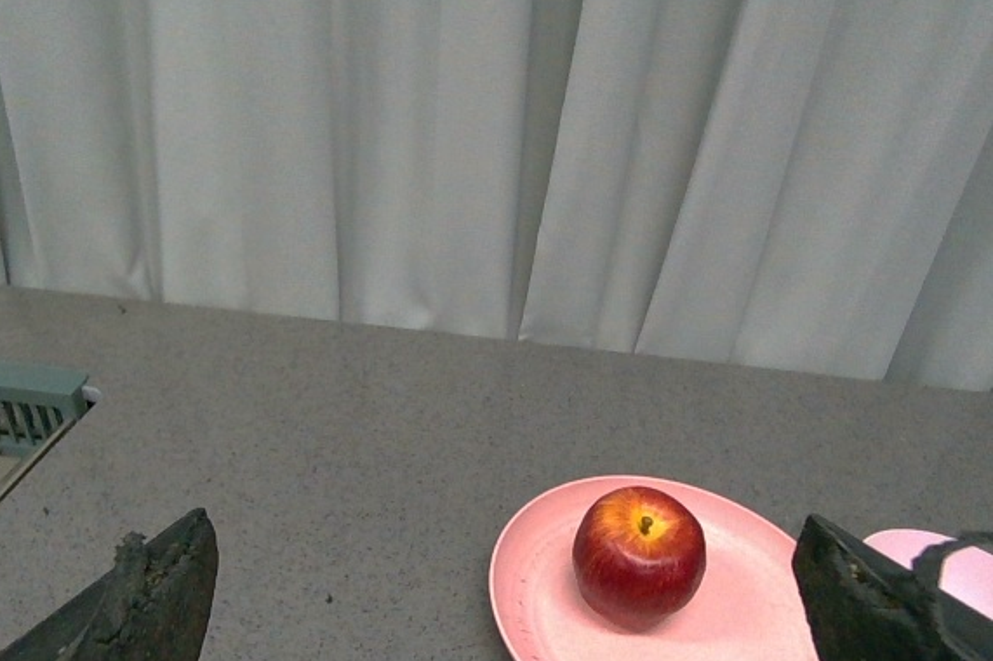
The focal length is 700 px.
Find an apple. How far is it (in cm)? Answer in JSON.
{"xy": [639, 550], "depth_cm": 40.4}
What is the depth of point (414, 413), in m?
0.634
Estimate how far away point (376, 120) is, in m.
0.659
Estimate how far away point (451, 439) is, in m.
0.604
